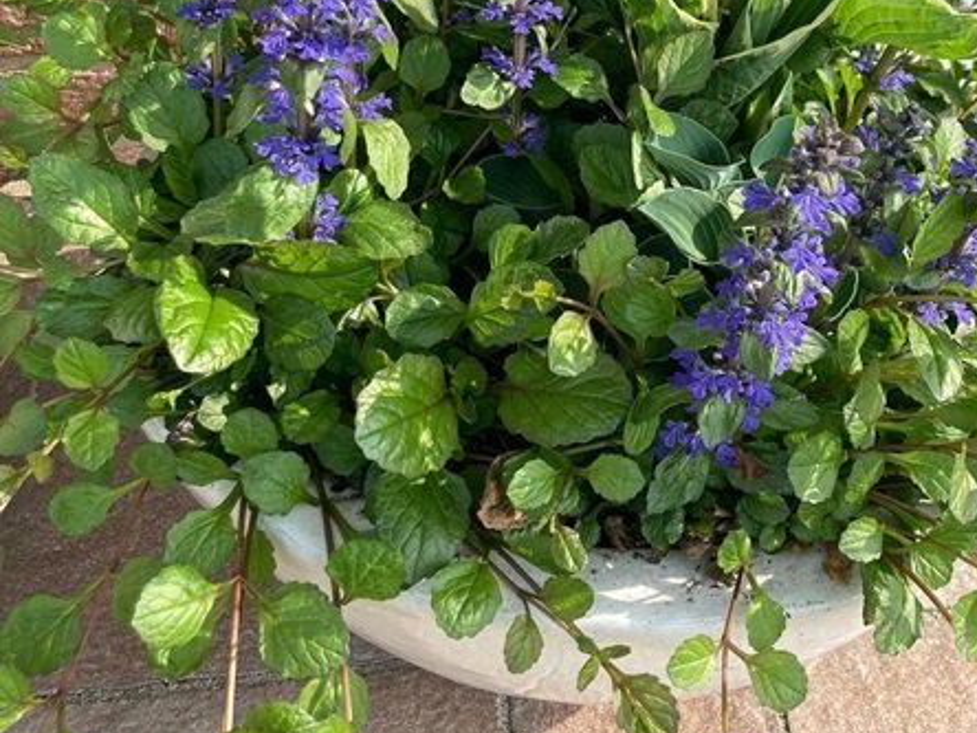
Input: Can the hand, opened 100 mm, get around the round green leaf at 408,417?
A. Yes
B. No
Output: A. Yes
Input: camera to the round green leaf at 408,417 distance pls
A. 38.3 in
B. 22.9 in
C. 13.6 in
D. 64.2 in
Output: A. 38.3 in
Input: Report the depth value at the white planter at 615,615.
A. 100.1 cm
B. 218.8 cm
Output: A. 100.1 cm
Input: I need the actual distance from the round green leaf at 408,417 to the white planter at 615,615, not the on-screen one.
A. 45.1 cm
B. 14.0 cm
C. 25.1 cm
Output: B. 14.0 cm
